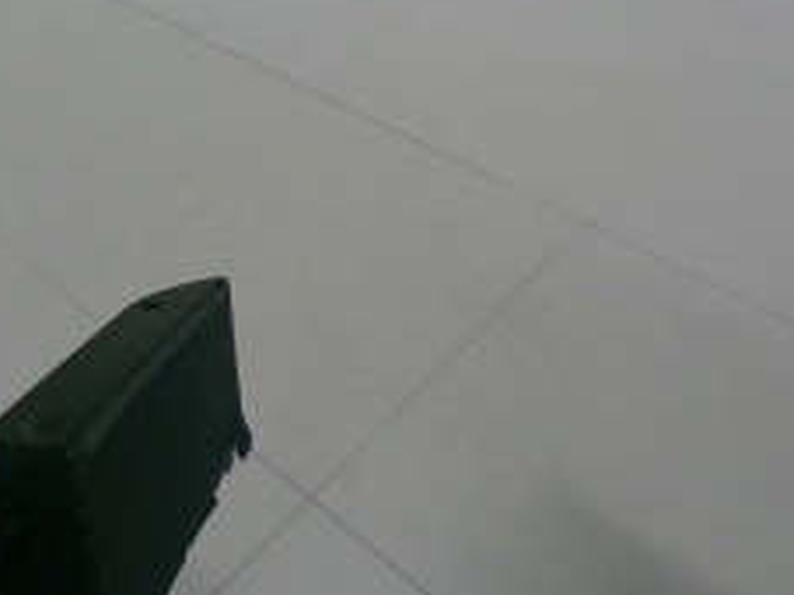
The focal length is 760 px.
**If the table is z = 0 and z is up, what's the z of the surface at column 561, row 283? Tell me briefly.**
Relative to the table, the height of the surface at column 561, row 283 is 0.0 in.

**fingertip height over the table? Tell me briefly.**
The tool tip's height over the table is 1.7 in.

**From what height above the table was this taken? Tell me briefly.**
The camera is 5.1 in above the table.

